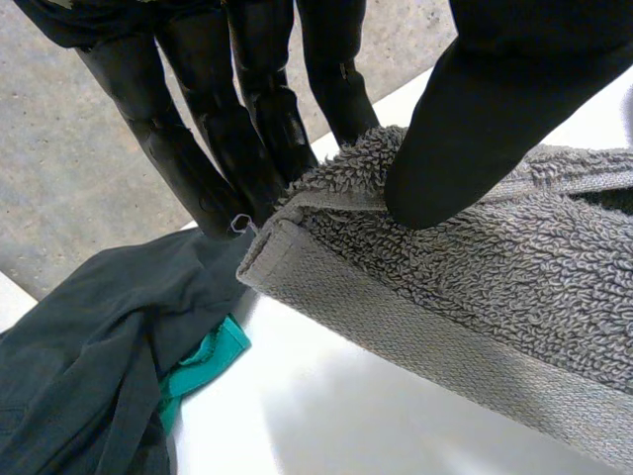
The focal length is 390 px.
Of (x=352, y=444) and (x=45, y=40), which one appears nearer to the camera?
(x=352, y=444)

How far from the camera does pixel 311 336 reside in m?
0.295

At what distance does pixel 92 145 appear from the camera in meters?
0.540

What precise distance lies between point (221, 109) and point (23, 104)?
0.523 metres

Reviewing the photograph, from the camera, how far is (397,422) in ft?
0.701

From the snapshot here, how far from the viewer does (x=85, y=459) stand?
211 mm

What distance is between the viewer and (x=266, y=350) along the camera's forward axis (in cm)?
30.5

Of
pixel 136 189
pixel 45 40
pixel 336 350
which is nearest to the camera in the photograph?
pixel 336 350

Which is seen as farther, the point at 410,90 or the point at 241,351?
the point at 410,90

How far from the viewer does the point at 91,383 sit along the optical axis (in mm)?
228

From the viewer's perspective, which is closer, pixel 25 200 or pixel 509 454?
pixel 509 454

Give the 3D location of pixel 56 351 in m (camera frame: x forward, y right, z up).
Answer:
(0.256, -0.173, -0.074)

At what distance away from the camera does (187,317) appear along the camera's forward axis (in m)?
0.302

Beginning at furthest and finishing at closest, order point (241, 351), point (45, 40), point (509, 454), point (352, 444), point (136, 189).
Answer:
point (136, 189) > point (45, 40) > point (241, 351) > point (352, 444) > point (509, 454)

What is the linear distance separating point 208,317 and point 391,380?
0.495 ft

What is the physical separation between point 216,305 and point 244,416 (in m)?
0.088

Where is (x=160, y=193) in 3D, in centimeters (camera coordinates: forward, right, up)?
(60.0, -24.3, 7.3)

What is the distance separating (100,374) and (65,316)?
0.299ft

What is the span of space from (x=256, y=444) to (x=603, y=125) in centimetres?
38.6

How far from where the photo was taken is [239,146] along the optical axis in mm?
125

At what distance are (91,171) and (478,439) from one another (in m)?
0.577

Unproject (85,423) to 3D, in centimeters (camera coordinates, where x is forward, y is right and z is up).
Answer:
(21.5, -13.0, -10.2)

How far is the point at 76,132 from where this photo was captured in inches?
20.72
